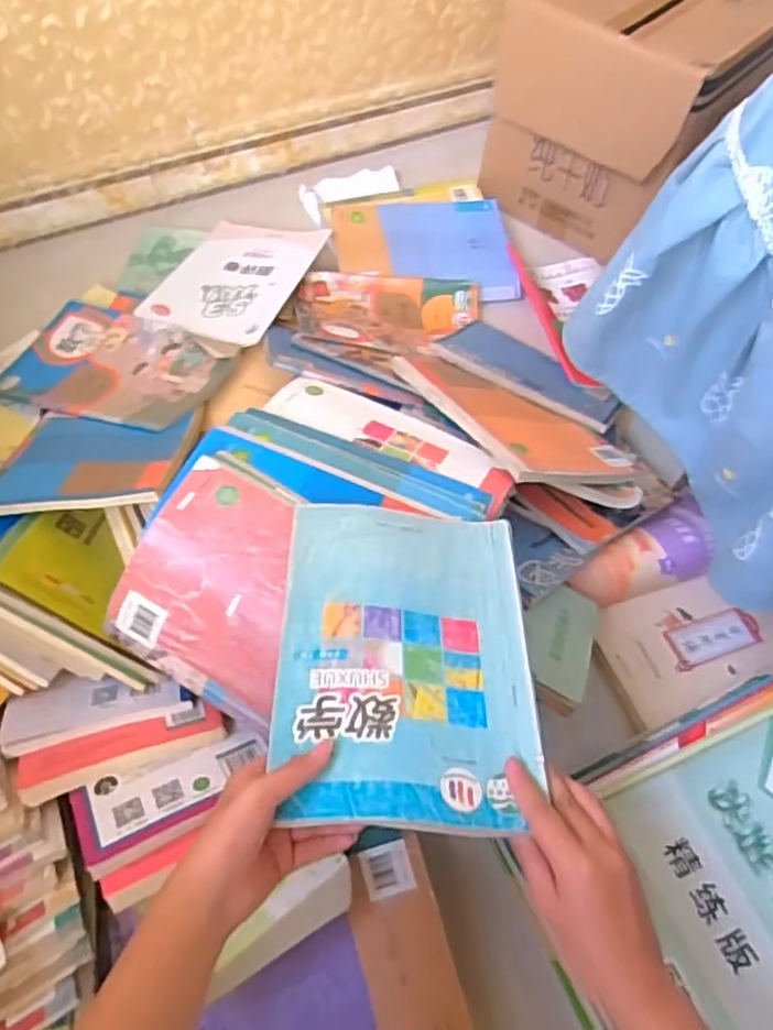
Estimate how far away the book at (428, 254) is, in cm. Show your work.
Edges: (336, 255), (509, 253)
Actual span ≈ 25.5 cm
Apparent span = √((509 − 336)² + (255 − 253)²) = 173 px
Focal length ≈ 740 px
Distance = focal length × actual span ÷ apparent span = 740 × 25.5 ÷ 173 = 109.1 cm
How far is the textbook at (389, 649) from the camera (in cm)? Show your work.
Edges: (406, 513), (406, 829)
Actual span ≈ 23.0 cm
Apparent span = 829 − 513 = 316 px
Distance = focal length × actual span ÷ apparent span = 740 × 23.0 ÷ 316 = 53.9 cm
